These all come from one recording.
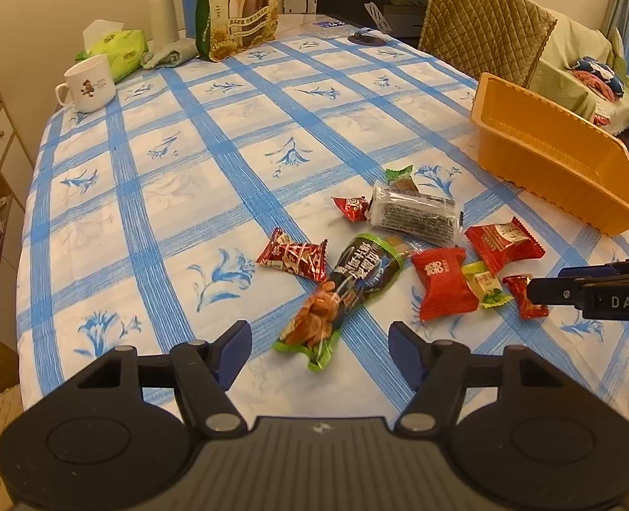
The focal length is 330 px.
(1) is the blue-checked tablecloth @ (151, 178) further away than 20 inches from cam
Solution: No.
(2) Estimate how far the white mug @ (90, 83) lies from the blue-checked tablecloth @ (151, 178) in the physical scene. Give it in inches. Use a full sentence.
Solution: The Euclidean distance from the blue-checked tablecloth @ (151, 178) to the white mug @ (90, 83) measures 10.9 inches.
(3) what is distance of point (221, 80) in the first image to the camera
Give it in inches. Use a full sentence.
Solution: Point (221, 80) in the first image appears at a camera distance of 18.8 inches.
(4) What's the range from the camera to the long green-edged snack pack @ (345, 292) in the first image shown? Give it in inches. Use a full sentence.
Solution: In camera coordinates, the long green-edged snack pack @ (345, 292) in the first image shown has a depth of 8.9 inches.
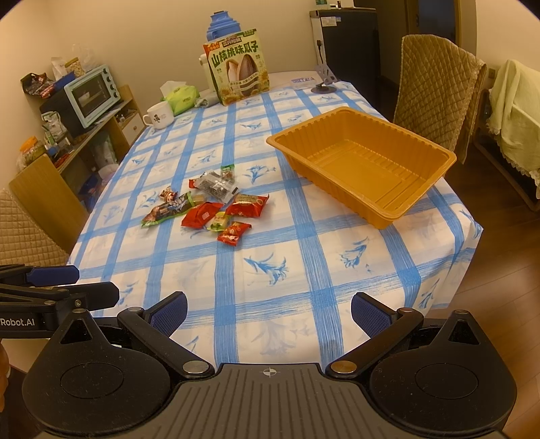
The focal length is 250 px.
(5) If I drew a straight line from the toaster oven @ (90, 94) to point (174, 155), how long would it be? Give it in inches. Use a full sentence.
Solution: Between the toaster oven @ (90, 94) and point (174, 155), the distance is 43.2 inches.
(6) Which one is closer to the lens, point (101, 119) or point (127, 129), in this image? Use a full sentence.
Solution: In this photo, of point (101, 119) and point (127, 129), the one closer to the camera is point (101, 119).
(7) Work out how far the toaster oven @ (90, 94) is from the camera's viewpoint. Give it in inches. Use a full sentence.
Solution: The camera sees the toaster oven @ (90, 94) at a depth of 41.2 inches.
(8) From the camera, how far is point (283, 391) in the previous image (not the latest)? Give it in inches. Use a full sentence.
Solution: The camera sees point (283, 391) in the previous image (not the latest) at a depth of 8.1 inches.
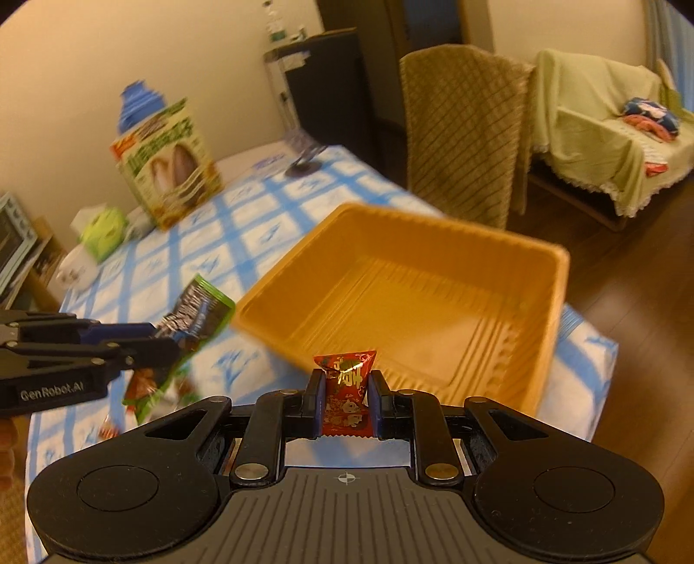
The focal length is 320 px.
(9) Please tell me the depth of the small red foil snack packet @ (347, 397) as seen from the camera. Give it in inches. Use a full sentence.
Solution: Relative to the camera, the small red foil snack packet @ (347, 397) sits at a depth of 5.0 inches.
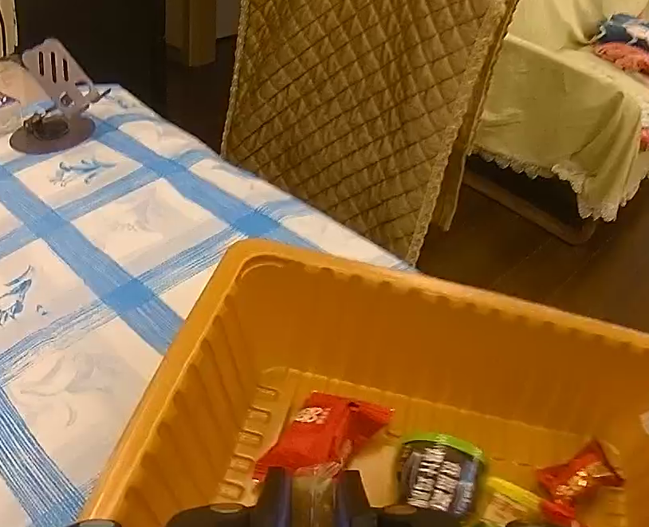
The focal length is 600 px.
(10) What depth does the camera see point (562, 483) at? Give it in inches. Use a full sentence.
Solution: Seen from the camera, point (562, 483) lies at a depth of 10.7 inches.
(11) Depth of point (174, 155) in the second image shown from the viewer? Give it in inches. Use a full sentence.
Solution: The camera's distance to point (174, 155) in the second image shown comes out to 24.3 inches.
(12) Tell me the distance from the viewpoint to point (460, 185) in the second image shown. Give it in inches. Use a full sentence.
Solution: In camera coordinates, point (460, 185) in the second image shown has a depth of 52.3 inches.
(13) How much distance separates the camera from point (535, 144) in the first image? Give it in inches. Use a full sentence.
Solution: Point (535, 144) in the first image lies at roughly 15.8 inches from the camera.
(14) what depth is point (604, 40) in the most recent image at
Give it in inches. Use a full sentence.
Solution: The z-distance from the camera to point (604, 40) in the most recent image is 96.0 inches.
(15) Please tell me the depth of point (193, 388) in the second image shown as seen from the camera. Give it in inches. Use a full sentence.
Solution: Judging by eye, point (193, 388) in the second image shown is 1.9 inches from the camera.
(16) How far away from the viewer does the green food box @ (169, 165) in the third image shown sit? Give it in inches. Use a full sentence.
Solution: The green food box @ (169, 165) in the third image shown has a depth from the camera of 22.9 inches.
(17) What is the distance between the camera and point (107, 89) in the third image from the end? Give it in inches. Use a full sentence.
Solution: Point (107, 89) in the third image from the end has a depth from the camera of 45.6 inches.
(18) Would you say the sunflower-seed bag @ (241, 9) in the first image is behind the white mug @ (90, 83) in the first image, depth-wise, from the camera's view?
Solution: Yes.
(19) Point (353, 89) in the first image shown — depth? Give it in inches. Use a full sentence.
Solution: The distance between the lens and point (353, 89) in the first image shown is 18.1 inches.
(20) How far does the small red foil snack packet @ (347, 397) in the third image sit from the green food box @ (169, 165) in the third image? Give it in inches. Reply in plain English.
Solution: Straight-line distance, the green food box @ (169, 165) in the third image to the small red foil snack packet @ (347, 397) in the third image: 26.6 inches.
